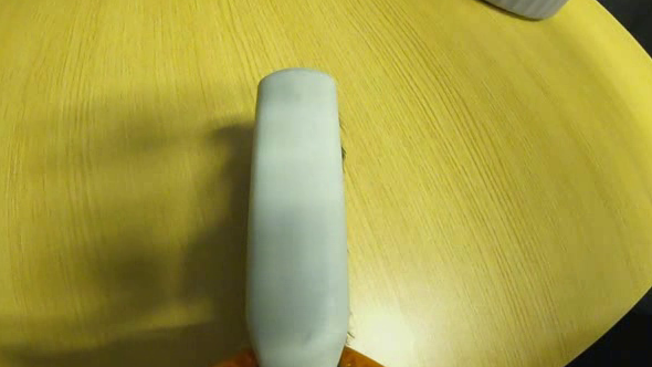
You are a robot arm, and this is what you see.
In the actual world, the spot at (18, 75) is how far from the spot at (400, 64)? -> 299 millimetres
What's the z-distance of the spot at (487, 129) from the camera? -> 229 millimetres
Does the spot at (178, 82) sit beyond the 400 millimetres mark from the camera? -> no
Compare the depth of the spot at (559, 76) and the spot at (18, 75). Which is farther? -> the spot at (559, 76)
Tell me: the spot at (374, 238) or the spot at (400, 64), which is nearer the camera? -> the spot at (374, 238)
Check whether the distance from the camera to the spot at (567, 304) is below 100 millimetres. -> no
